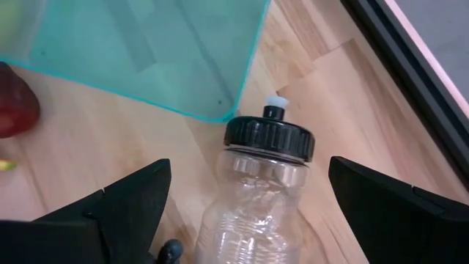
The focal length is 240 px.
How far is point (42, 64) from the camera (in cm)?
25.1
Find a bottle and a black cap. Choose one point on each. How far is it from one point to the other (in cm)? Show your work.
Bottle: pixel (250, 234), depth ≈ 15.1 cm
Black cap: pixel (262, 133), depth ≈ 15.5 cm
Gap across the image ≈ 6.5 cm
Depth gap = 15.5 − 15.1 = 0.4 cm
Total distance = √(gap across the image² + depth gap²) = √(6.5² + 0.4²) = 6.5 cm
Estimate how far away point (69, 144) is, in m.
0.24
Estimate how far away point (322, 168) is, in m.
0.21
